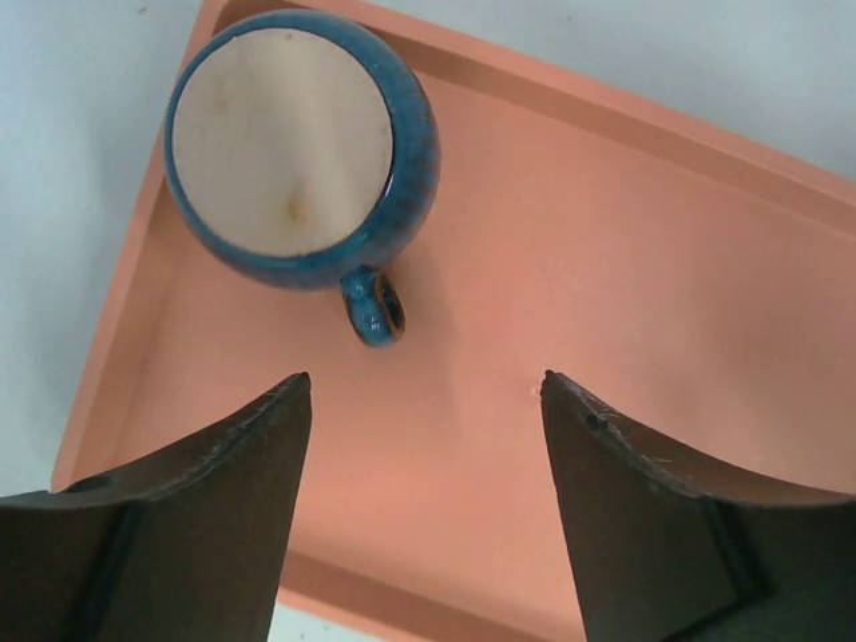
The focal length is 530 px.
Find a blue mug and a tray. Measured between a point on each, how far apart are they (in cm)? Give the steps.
Blue mug: at (349, 261), depth ~ 15.8 cm
Tray: at (610, 241), depth ~ 20.5 cm
Gap across the image ~ 9.6 cm
Depth gap = 20.5 - 15.8 = 4.7 cm
Distance = sqrt(gap across the image**2 + depth gap**2) = sqrt(9.6**2 + 4.7**2) = 10.7 cm
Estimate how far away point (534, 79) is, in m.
0.192
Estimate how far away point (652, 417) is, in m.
0.213
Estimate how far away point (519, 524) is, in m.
0.221
